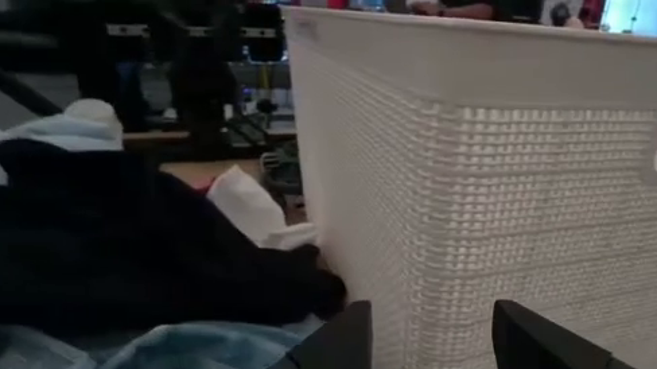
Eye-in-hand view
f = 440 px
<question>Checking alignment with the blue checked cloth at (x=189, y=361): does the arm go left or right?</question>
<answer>Left.</answer>
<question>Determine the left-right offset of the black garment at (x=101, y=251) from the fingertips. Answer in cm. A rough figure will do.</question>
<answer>Left 16 cm.</answer>
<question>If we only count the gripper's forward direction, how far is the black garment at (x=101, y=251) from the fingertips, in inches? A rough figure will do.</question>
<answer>Roughly 4 in.</answer>
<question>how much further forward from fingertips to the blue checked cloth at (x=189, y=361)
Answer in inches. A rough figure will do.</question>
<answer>Roughly 2 in.</answer>
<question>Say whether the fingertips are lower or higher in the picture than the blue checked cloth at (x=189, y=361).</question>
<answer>Higher.</answer>
